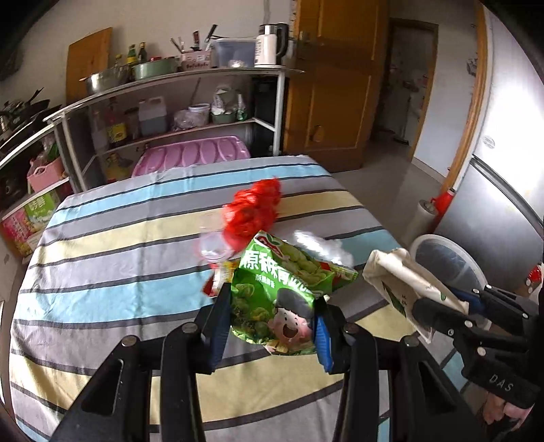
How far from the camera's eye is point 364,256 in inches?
9.34

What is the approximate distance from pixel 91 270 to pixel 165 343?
0.221 m

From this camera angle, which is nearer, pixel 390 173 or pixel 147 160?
pixel 147 160

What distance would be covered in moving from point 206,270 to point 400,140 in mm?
3707

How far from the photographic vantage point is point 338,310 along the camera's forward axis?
0.090 meters

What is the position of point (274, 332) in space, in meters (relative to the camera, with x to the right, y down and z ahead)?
(0.003, 0.053, 0.104)

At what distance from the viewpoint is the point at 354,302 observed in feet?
0.631

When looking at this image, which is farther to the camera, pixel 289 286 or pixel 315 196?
pixel 315 196

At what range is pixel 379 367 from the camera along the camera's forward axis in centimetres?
6.2

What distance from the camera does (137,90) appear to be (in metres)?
0.778

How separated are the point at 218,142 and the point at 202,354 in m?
1.091

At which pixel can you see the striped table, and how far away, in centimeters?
(119, 258), 21.0 centimeters

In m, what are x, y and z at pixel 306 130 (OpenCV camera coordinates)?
(0.228, -0.638, 1.166)

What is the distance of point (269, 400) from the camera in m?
0.124

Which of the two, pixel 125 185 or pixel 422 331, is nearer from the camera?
pixel 422 331

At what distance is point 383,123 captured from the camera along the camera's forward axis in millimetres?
2482

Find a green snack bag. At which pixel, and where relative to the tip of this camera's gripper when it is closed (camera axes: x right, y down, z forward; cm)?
[279, 295], offset (0.6, -0.3, -2.5)

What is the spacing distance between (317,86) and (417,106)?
2.939 metres

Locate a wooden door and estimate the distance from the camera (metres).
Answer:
(333, 85), 1.003 metres

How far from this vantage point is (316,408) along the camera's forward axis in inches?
4.65
